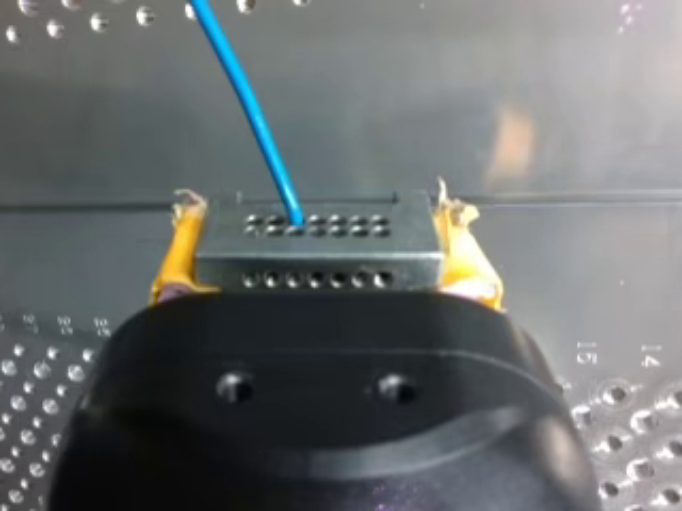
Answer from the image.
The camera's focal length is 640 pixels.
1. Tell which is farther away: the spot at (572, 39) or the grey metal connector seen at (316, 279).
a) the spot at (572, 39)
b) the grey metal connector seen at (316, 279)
a
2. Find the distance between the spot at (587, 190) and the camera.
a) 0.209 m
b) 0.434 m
a
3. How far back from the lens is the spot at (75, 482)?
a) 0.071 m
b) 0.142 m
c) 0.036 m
a
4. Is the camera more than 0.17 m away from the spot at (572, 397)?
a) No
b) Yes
b
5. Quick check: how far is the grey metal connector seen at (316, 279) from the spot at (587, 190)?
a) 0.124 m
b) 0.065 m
a
